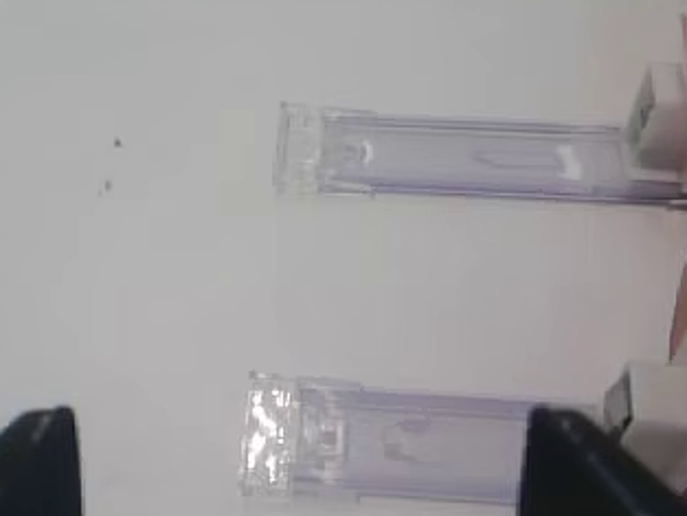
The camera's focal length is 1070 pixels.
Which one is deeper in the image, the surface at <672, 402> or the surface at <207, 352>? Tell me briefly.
The surface at <207, 352>, I'd say.
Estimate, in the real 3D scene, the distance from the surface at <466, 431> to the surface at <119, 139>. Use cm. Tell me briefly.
approx 17.7 centimetres
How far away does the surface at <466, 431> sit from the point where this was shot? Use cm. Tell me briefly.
34.2 centimetres or so.
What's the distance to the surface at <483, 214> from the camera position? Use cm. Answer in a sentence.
It's 38.8 centimetres away.
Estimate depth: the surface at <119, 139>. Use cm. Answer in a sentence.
I'd say 41.5 centimetres.
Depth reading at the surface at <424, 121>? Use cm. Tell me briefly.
Approximately 41.2 centimetres.
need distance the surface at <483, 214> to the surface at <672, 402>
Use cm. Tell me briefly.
About 12.5 centimetres apart.
